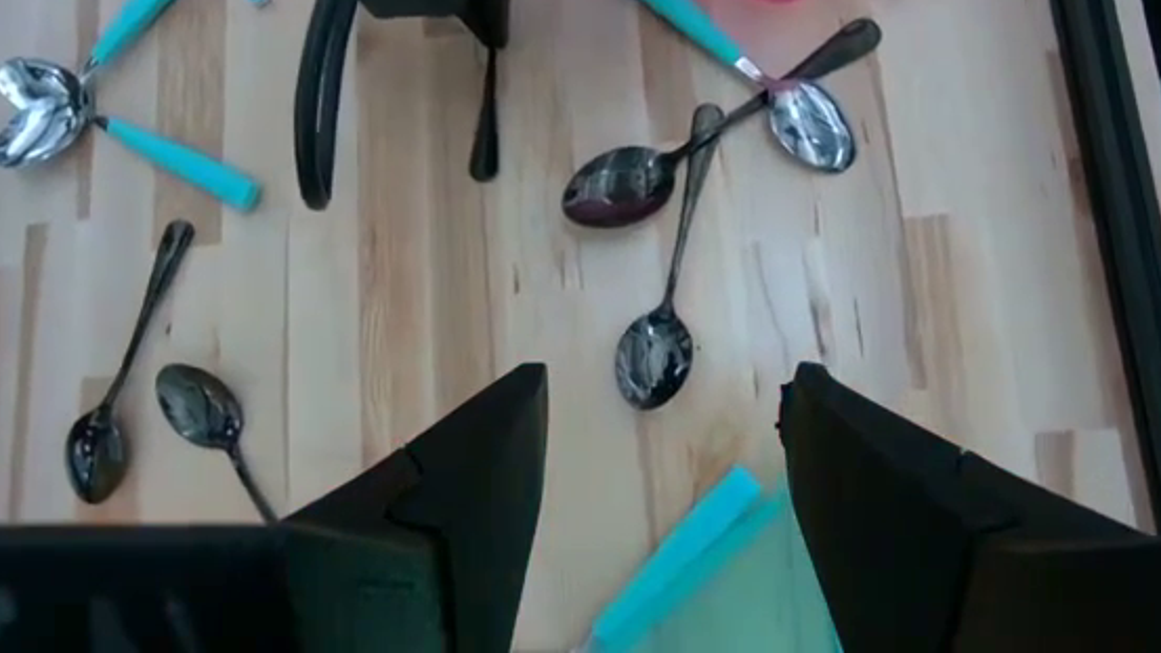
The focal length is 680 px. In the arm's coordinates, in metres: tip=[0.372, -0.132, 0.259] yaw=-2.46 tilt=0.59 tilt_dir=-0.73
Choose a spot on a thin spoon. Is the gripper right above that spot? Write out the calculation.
Thin spoon: pixel (95, 441)
Going straight down, the gripper lands at: (672, 420)
Error right in the picture ≈ -0.329 m
Error up in the picture ≈ -0.014 m
Picture right, in the arm's axes = (cos(yaw), sin(yaw)) = (cos(-2.46), sin(-2.46)) = (-0.777, -0.630)
Picture up, in the arm's axes = (-sin(yaw), cos(yaw)) = (0.630, -0.777)
Move = error right * picture right + error up * picture up = -0.329 * (-0.777, -0.630) + (-0.014) * (0.630, -0.777) = (0.247, 0.218) m
New position = tip + move = (0.372, -0.132) + (0.247, 0.218) = (0.619, 0.086) m
Length of the move = sqrt(0.247^2 + 0.218^2) = 0.329 m
Lined up (within 0.02 m)? 0.329 >= 0.02, so no
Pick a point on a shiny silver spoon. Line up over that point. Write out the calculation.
Shiny silver spoon: pixel (202, 410)
Going straight down, the gripper lands at: (672, 420)
Error right in the picture ≈ -0.258 m
Error up in the picture ≈ 0.004 m
Picture right, in the arm's axes = (cos(yaw), sin(yaw)) = (cos(-2.46), sin(-2.46)) = (-0.777, -0.630)
Picture up, in the arm's axes = (-sin(yaw), cos(yaw)) = (0.630, -0.777)
Move = error right * picture right + error up * picture up = -0.258 * (-0.777, -0.630) + 0.004 * (0.630, -0.777) = (0.203, 0.159) m
New position = tip + move = (0.372, -0.132) + (0.203, 0.159) = (0.575, 0.027) m
Length of the move = sqrt(0.203^2 + 0.159^2) = 0.258 m
Lined up already (within 0.02 m)? 0.258 >= 0.02, so no
